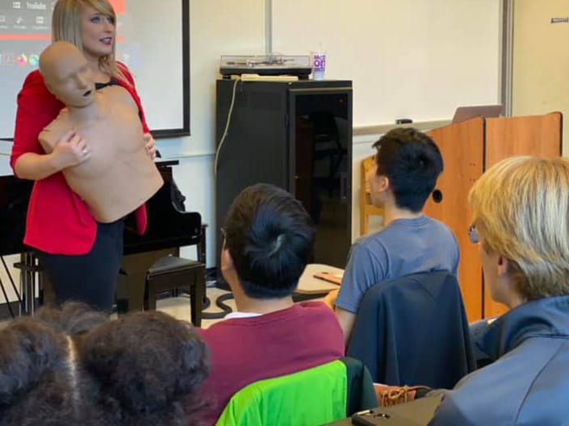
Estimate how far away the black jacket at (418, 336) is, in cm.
206.6
